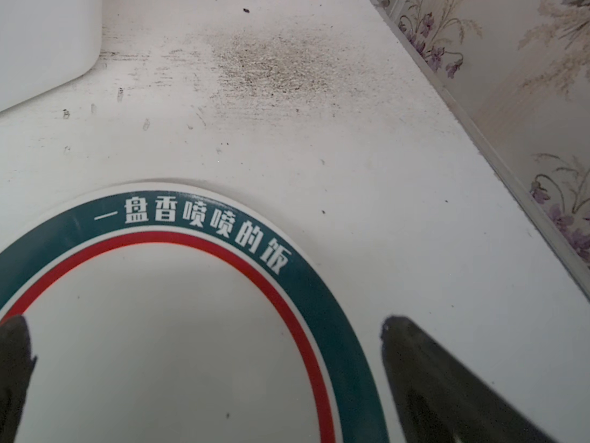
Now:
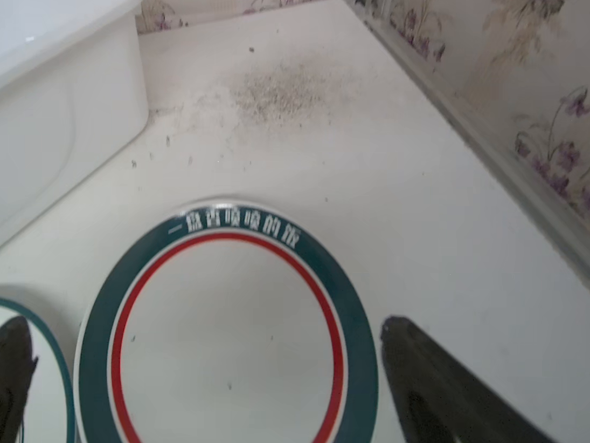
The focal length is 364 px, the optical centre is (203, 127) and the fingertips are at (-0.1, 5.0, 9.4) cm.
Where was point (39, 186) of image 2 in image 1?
out of view
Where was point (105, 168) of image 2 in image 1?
[21, 111]
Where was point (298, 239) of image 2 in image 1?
[285, 262]
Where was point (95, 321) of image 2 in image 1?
out of view
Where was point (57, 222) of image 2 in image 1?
out of view
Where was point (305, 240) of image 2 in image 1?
[295, 266]
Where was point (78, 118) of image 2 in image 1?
out of view
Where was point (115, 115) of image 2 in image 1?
[52, 28]
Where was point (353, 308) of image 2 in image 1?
[357, 377]
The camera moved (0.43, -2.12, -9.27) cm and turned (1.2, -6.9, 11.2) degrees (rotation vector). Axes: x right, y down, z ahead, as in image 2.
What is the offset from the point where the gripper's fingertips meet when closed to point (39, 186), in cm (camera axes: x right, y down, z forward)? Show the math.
Match in image 1: out of view, so can't triangulate
Depth ≈ 29.1 cm
Right of the camera ≈ -13.2 cm
Down from the camera ≈ 4.5 cm
From the fingertips = (right, down, depth) - fingertips = (-13.2, 4.5, 29.1) - (-0.1, 5.0, 9.4) = (-13.1, -0.5, 19.7) cm
Between the fingers? no
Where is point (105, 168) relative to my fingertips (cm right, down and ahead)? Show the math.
Match in image 1: (21, 111)
Lens distortion: small
Without the rotation = (21, 111) rotated by (-1.2, 6.9, -11.2) degrees = (74, 149)
Parallax in x = 74 - 105 = -31 px
Pixels from centre = 74 - 203 = -129 px
Depth = (focal length × move right - pixels from centre × move ahead) / parallax = (364 × 0.43 - (-129) × (-9.27)) / (-31) = (156.52 - 1195.83) / (-31) = -1039.31 / (-31) = 33.5 cm
Right of the camera ≈ -9.0 cm
Down from the camera ≈ 3.5 cm
From the fingertips = (right, down, depth) - fingertips = (-9.0, 3.5, 33.5) - (-0.1, 5.0, 9.4) = (-8.9, -1.5, 24.1) cm
Between the fingers? no
